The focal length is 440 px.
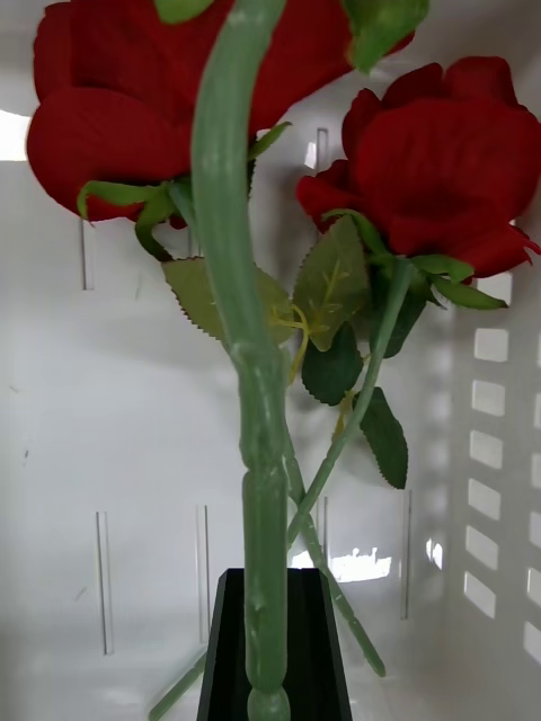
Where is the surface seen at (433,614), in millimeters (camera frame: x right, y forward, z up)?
(91, 236, -136)

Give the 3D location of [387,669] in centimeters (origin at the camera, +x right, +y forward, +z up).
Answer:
(6.4, 23.1, -16.2)

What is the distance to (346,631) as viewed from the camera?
0.752ft

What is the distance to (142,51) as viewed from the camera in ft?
0.404

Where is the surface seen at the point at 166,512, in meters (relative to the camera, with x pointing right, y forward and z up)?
(-0.047, 0.210, -0.071)

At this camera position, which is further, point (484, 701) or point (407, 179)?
point (484, 701)

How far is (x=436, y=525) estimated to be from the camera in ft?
0.757

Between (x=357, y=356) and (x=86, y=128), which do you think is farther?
(x=357, y=356)

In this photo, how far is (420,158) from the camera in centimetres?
14.2

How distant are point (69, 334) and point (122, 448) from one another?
0.057m

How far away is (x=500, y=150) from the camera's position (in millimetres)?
138

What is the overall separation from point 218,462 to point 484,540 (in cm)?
12.9

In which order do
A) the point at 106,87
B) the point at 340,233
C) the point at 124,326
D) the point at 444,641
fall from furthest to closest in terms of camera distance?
the point at 444,641 → the point at 124,326 → the point at 340,233 → the point at 106,87

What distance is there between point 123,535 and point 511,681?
0.181 m

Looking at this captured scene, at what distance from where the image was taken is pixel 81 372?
0.198m

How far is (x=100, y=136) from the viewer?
0.134 meters

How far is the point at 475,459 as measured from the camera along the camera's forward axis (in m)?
0.212

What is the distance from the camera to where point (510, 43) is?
17.5 cm

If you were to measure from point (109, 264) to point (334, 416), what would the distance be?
126 mm

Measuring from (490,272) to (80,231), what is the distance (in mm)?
168

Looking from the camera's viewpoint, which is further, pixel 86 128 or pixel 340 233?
pixel 340 233

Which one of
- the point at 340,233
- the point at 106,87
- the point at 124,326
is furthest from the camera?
the point at 124,326

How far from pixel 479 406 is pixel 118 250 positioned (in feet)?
0.592
